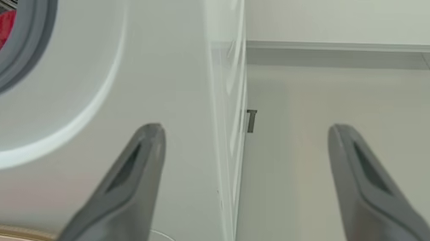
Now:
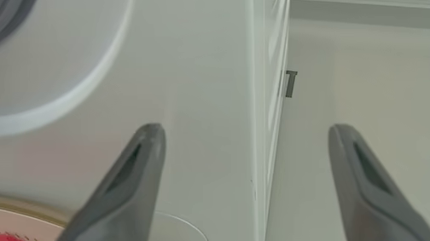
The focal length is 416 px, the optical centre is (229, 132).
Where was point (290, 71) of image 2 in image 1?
[250, 110]
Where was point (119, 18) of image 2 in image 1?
[109, 65]
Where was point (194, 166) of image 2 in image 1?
[171, 184]
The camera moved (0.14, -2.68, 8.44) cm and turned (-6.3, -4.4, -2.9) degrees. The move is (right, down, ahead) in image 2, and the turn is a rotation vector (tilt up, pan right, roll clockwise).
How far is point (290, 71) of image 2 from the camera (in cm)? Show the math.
Match in image 1: (250, 110)
Lens distortion: small
Corrected for the turn = (250, 110) rotated by (6.3, 4.4, 2.9) degrees = (285, 65)
Parallax in y = 65 − 71 = -6 px, too small to triangulate
Estimated depth ≈ 84.1 cm
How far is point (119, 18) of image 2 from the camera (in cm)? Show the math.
Match in image 1: (109, 65)
Lens distortion: small
Corrected for the turn = (109, 65) rotated by (6.3, 4.4, 2.9) degrees = (145, 13)
Parallax in x = 145 − 119 = 26 px
Pixels from centre = 145 − 229 = -84 px
Depth = (focal length × move right − pixels from centre × move ahead) / parallax = (416 × 0.14 − (-84) × 8.44) / 26 = (58.24 − (-708.96)) / 26 = 767.2 / 26 = 29.5 cm
